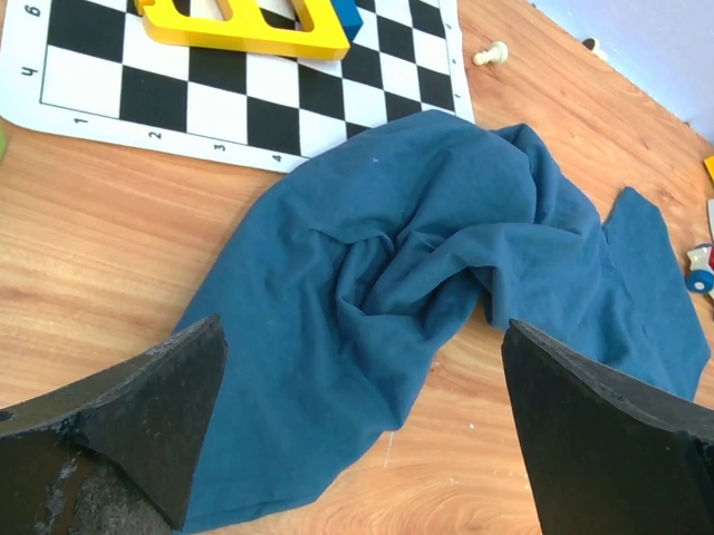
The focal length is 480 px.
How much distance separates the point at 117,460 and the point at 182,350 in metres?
0.033

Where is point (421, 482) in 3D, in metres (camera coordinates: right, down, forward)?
(0.041, 0.137, 0.305)

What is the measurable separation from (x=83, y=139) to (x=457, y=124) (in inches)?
9.50

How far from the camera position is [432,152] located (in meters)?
0.336

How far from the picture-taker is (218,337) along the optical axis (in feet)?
0.463

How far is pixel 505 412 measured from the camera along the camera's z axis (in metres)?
0.355

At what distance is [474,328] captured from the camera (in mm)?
363

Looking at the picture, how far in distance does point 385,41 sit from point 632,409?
0.382 metres

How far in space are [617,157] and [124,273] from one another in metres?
0.522

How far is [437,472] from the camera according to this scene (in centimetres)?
31.3

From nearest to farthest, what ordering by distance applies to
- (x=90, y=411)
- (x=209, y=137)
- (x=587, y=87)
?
1. (x=90, y=411)
2. (x=209, y=137)
3. (x=587, y=87)

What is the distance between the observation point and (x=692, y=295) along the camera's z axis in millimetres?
539

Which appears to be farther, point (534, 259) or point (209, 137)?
point (534, 259)

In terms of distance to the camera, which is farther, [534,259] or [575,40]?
[575,40]

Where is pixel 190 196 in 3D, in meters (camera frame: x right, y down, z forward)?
(-0.097, -0.041, 0.283)

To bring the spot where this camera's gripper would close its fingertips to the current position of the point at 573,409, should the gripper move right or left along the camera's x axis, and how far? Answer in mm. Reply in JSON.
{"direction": "right", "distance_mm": 42}

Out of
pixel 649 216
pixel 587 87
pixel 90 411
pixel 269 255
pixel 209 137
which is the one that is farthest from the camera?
pixel 587 87

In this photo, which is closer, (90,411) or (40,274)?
(90,411)

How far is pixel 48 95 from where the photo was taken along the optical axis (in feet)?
0.848

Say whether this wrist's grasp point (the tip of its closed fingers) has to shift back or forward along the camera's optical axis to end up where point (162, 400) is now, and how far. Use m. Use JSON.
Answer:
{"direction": "back", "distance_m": 0.046}

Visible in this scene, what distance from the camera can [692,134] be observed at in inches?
26.00

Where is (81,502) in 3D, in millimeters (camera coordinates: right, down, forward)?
(-43, 37, 75)

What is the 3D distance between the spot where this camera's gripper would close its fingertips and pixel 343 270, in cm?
14.9

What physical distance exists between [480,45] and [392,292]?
30.6cm

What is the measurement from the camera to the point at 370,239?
0.309 m

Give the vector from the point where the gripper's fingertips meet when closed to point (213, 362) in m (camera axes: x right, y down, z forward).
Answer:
(-0.042, 0.008, -0.013)

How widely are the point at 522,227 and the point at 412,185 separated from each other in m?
0.078
